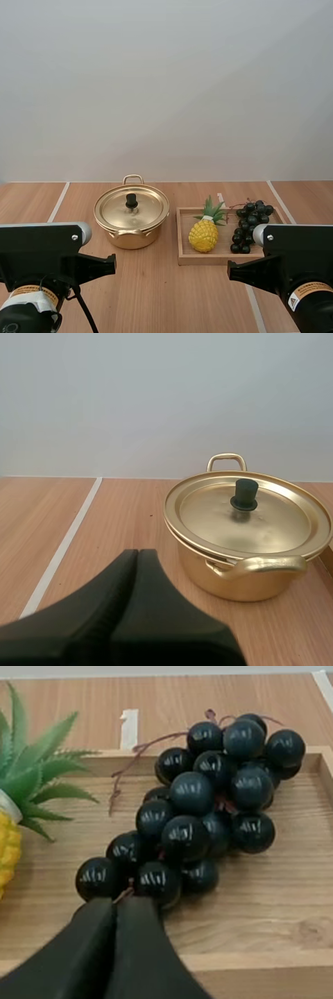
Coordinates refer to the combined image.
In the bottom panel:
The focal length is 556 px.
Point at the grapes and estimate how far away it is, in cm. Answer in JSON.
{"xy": [197, 811], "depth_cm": 26.2}
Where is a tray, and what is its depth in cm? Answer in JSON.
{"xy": [295, 978], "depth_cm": 22.7}
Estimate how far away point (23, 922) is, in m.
0.26
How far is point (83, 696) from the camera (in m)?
0.45
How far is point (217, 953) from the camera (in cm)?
24.6
